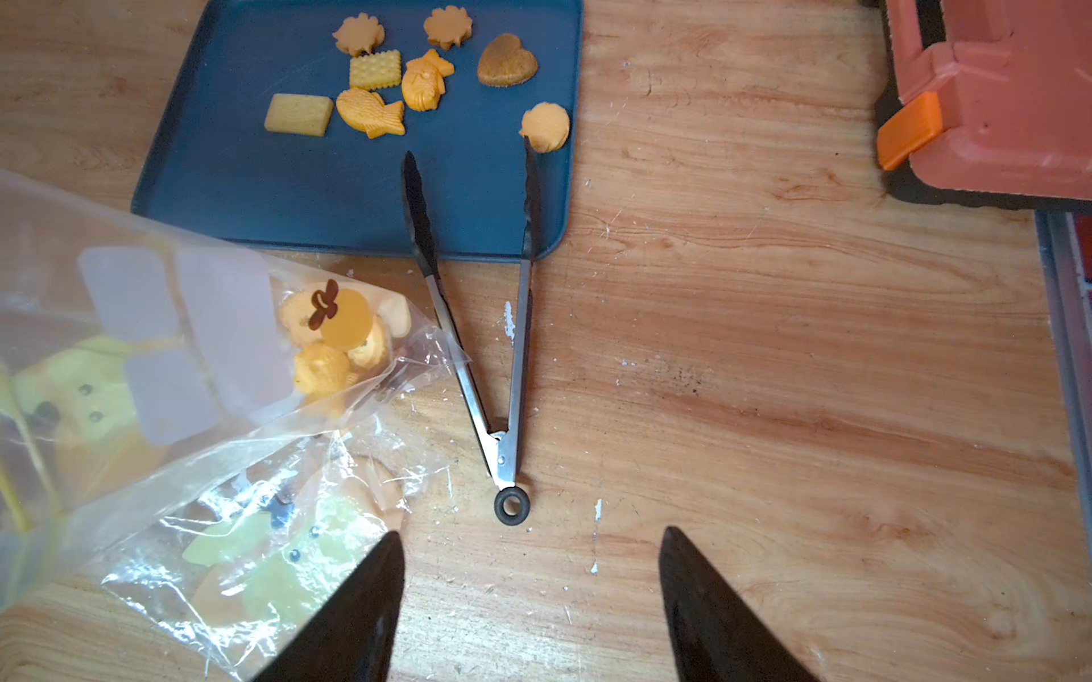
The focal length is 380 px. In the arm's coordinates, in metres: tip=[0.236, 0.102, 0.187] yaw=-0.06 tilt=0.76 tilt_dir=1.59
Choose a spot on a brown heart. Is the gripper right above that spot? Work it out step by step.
Brown heart: at (506, 65)
Going straight down, the gripper lands at: (556, 489)
Error right in the image ≈ -0.041 m
Error up in the image ≈ 0.325 m
Image right, in the arm's axes = (cos(yaw), sin(yaw)) = (cos(-0.06), sin(-0.06)) = (0.998, -0.060)
Image up, in the arm's axes = (-sin(yaw), cos(yaw)) = (0.060, 0.998)
Move = error right * image right + error up * image up = -0.041 * (0.998, -0.060) + 0.325 * (0.060, 0.998) = (-0.021, 0.327) m
Target = tip + move = (0.236, 0.102) + (-0.021, 0.327) = (0.215, 0.429) m
Distance to move = sqrt((-0.021)^2 + 0.327^2) = 0.328 m
Lined up (within 0.02 m)? 0.328 >= 0.02, so no
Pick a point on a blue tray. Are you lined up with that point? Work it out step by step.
Blue tray: at (240, 183)
Going straight down, the gripper lands at: (556, 489)
Error right in the image ≈ -0.279 m
Error up in the image ≈ 0.235 m
Image right, in the arm's axes = (cos(yaw), sin(yaw)) = (cos(-0.06), sin(-0.06)) = (0.998, -0.060)
Image up, in the arm's axes = (-sin(yaw), cos(yaw)) = (0.060, 0.998)
Move = error right * image right + error up * image up = -0.279 * (0.998, -0.060) + 0.235 * (0.060, 0.998) = (-0.264, 0.251) m
Target = tip + move = (0.236, 0.102) + (-0.264, 0.251) = (-0.028, 0.353) m
Distance to move = sqrt((-0.264)^2 + 0.251^2) = 0.364 m
Lined up (within 0.02 m)? 0.364 >= 0.02, so no
